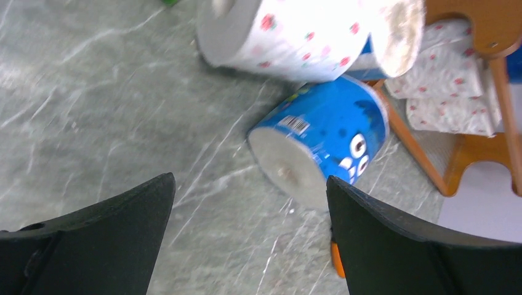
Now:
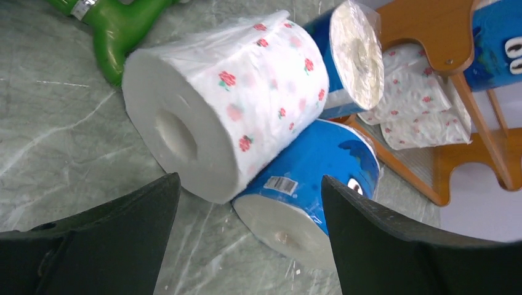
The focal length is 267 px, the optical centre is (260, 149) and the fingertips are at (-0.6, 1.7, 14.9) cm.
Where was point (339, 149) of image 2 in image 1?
[355, 105]
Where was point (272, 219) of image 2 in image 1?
[279, 154]
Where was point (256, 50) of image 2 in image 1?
out of view
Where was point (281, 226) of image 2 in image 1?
[285, 161]
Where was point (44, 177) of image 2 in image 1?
[98, 69]
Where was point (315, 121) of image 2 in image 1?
[339, 78]
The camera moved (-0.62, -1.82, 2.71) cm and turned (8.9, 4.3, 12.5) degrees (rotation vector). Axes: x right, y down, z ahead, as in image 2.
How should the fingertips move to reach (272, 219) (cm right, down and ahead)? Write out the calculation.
In image 1: (279, 154)
Lens distortion: small
With the camera's turn undone = (279, 154) rotated by (-8.9, -4.3, -12.5) degrees = (264, 193)
Shift in y = 193 - 219 = -26 px
Pixels from centre = 193 - 149 = 44 px
Depth = (focal length * move down - pixels from centre * move ahead) / shift = (267 * (-1.82) - 44 * 2.71) / (-26) = (-485.94 - 119.24) / (-26) = -605.18 / (-26) = 23.3 cm
Right of the camera = (x - centre x) * depth / focal length = (272 - 260) * 23.3 / 267 = 1.0 cm
Down from the camera = (y - centre y) * depth / focal length = (219 - 149) * 23.3 / 267 = 6.1 cm
From the fingertips = (right, down, depth) - fingertips = (1.0, 6.1, 23.3) - (-0.6, 1.7, 14.9) = (1.6, 4.4, 8.4) cm
If I closed now, would that point be between the fingertips? no
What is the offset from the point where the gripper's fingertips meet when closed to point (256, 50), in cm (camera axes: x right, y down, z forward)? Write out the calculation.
In image 1: out of view, so can't triangulate
Estimated depth ≈ 16.4 cm
Right of the camera = (x - centre x) * depth / focal length = (256 - 260) * 16.4 / 267 = -0.2 cm
Down from the camera = (y - centre y) * depth / focal length = (50 - 149) * 16.4 / 267 = -6.1 cm
From the fingertips = (right, down, depth) - fingertips = (-0.2, -6.1, 16.4) - (-0.6, 1.7, 14.9) = (0.4, -7.8, 1.5) cm
If I closed now, would that point be between the fingertips? no
